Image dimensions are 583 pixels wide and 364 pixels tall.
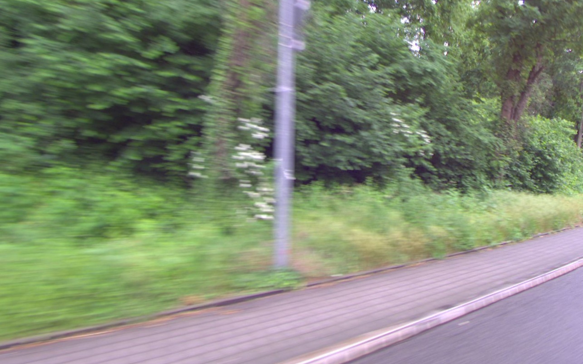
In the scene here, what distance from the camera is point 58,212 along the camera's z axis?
6.34 meters

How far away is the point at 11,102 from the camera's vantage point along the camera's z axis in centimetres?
820

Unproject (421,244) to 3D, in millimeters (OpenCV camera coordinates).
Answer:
(2185, 1013, 7454)

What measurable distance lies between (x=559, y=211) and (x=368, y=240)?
8.02 meters

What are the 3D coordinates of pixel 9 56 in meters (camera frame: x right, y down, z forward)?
(-5.15, -2.22, 8.50)

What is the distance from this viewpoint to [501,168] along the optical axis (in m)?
17.3

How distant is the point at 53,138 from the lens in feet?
29.3

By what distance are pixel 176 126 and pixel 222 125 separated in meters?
1.51

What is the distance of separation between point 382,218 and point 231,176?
2.73 m

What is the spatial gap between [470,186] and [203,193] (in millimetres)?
11074

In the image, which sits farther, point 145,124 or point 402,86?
point 402,86

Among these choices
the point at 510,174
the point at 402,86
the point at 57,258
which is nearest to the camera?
the point at 57,258

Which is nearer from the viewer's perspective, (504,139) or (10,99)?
(10,99)

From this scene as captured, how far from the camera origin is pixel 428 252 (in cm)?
759

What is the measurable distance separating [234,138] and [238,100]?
0.66 meters

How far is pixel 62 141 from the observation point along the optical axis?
943 centimetres

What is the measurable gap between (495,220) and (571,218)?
465 cm

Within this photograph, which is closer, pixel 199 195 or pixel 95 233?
pixel 95 233

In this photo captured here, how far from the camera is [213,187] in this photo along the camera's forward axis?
25.7ft

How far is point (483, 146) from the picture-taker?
1763cm

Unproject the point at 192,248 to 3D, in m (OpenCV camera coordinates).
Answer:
(-1.25, 0.82, 5.83)

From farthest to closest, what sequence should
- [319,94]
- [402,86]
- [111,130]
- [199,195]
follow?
[402,86] → [319,94] → [111,130] → [199,195]

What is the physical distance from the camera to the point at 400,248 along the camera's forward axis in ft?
23.6
